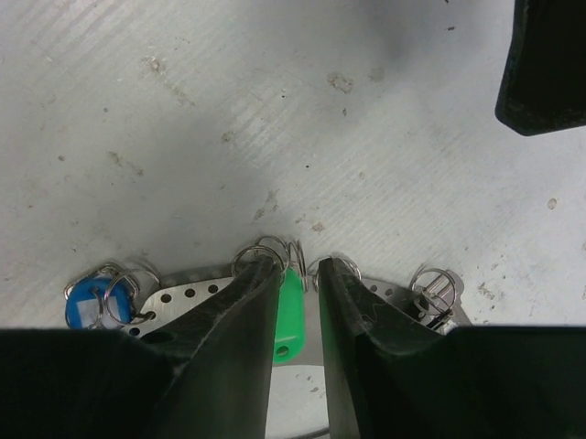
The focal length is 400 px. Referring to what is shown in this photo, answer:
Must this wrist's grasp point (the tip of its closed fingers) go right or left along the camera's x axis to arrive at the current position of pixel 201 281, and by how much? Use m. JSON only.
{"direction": "left", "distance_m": 0.040}

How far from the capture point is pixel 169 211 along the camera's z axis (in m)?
0.160

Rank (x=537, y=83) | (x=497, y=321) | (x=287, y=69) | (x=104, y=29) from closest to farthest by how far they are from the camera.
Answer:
(x=537, y=83)
(x=104, y=29)
(x=287, y=69)
(x=497, y=321)

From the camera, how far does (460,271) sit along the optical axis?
0.213 metres

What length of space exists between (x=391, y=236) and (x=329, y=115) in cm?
6.7

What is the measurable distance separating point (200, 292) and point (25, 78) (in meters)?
0.099

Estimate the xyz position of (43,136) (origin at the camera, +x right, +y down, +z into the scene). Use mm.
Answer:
(-87, -29, 140)

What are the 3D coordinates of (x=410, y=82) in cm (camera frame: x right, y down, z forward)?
(5.1, -6.0, 17.2)

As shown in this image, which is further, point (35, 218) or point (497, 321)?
point (497, 321)

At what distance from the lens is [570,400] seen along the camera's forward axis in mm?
30

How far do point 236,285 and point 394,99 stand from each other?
111 mm

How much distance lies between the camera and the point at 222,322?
84 millimetres

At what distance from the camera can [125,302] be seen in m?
0.163

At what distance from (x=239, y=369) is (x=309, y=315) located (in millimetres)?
114

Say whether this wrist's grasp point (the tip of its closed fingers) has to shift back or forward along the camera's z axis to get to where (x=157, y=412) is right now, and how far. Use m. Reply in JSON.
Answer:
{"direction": "back", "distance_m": 0.102}

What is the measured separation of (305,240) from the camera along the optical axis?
18.1 centimetres

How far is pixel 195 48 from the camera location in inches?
5.70

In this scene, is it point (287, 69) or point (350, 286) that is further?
point (287, 69)

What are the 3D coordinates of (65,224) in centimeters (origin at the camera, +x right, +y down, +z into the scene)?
(-8.6, 0.2, 15.1)

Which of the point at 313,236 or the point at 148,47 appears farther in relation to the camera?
the point at 313,236

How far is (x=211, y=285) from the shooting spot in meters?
0.173

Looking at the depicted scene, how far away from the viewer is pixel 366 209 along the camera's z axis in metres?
0.185

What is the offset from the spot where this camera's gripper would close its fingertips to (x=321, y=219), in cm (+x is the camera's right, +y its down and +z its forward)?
(1.2, -1.8, 3.1)

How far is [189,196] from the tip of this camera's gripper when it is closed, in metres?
0.052

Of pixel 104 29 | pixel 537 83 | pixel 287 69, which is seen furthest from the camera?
pixel 287 69

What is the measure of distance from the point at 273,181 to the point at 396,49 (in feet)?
0.250

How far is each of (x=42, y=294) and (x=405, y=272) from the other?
6.38 inches
